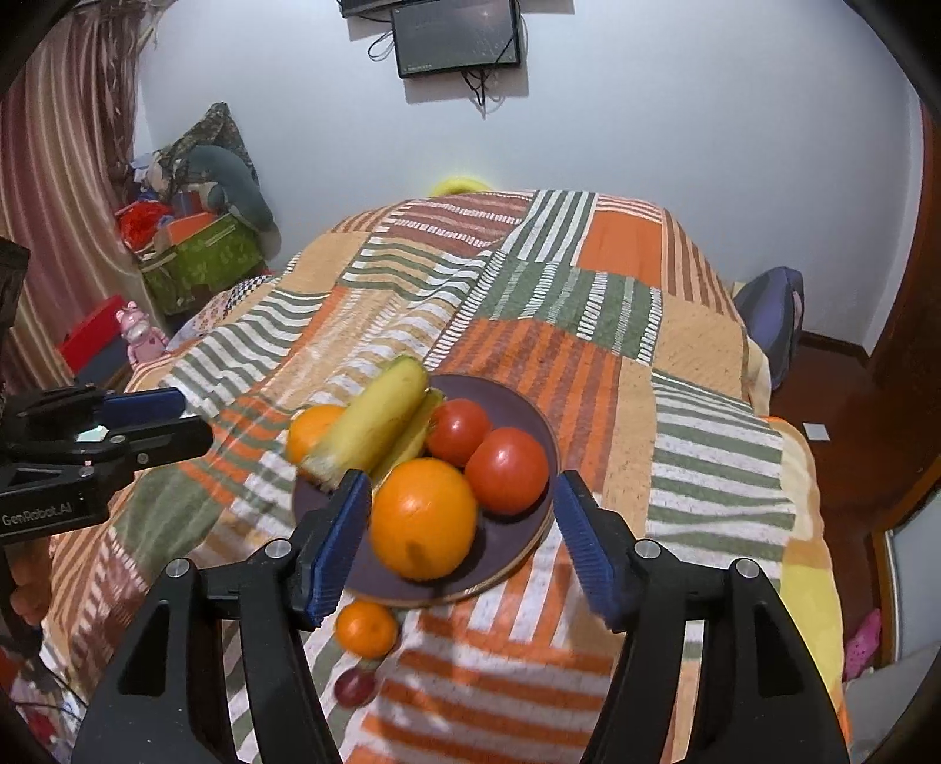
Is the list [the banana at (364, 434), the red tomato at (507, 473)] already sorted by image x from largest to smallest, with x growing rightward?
no
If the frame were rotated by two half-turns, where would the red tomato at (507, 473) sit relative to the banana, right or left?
right
